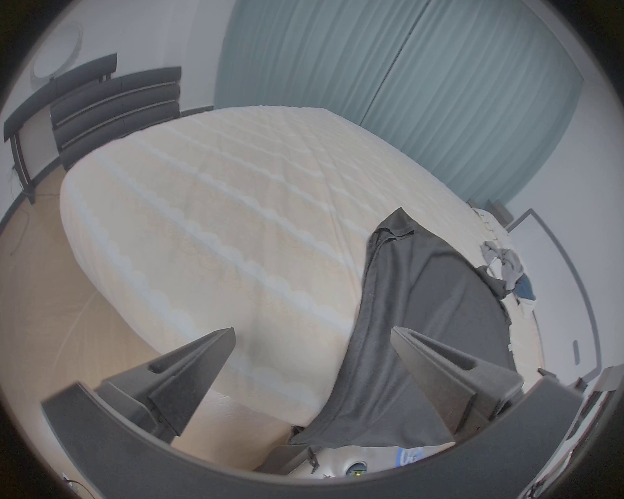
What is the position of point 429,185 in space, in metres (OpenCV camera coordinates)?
(0.585, -0.317, 0.697)

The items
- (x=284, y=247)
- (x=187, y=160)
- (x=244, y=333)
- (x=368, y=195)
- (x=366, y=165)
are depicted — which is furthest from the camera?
(x=366, y=165)

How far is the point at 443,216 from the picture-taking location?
0.49 meters

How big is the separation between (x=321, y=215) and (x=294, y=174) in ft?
0.34

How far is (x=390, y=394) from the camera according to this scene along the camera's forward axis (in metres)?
0.12

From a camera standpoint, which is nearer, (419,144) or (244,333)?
(244,333)

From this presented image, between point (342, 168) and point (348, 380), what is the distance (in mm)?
407

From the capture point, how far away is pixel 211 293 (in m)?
0.13

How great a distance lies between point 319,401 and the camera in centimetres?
11.6

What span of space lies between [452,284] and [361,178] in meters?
0.31

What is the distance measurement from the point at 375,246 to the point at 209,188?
248 millimetres

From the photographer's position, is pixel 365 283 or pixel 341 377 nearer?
pixel 341 377

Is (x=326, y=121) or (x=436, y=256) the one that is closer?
(x=436, y=256)

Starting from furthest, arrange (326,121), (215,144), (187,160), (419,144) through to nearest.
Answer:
1. (419,144)
2. (326,121)
3. (215,144)
4. (187,160)

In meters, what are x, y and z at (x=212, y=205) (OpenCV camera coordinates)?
(-0.119, -0.054, 0.184)

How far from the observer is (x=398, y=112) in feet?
3.42

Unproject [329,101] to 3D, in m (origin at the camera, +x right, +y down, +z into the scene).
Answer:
(0.158, -1.281, 1.164)

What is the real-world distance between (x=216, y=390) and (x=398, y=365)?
0.17 metres

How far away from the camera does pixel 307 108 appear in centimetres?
79.4

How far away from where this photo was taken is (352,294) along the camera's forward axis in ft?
0.61

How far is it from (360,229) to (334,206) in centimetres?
5.8

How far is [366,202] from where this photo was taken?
12.62 inches

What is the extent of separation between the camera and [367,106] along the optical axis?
1093mm
